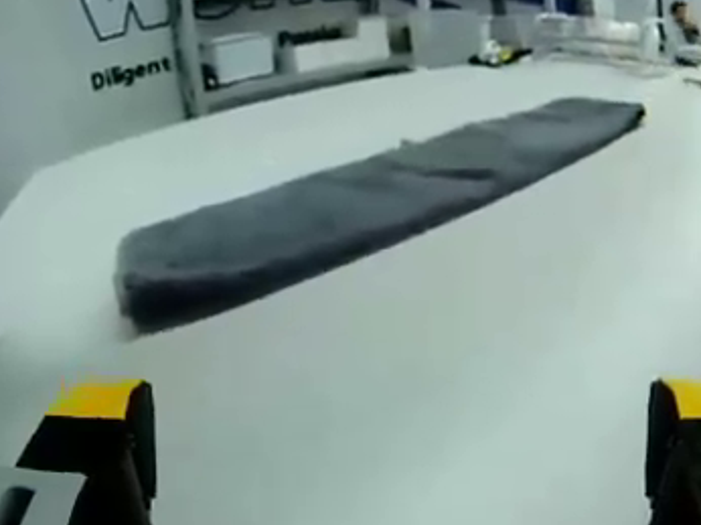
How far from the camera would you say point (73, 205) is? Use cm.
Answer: Somewhere near 54.9 cm.
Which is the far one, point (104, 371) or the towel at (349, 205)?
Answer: The towel at (349, 205) is farther.
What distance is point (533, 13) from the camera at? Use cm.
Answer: The camera is 355.2 cm from point (533, 13).
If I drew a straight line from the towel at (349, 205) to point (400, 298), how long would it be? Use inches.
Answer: My estimate is 5.1 in.
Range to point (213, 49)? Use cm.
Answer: It's roughly 209.7 cm from the lens.
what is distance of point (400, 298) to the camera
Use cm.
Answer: About 26.9 cm from the camera.
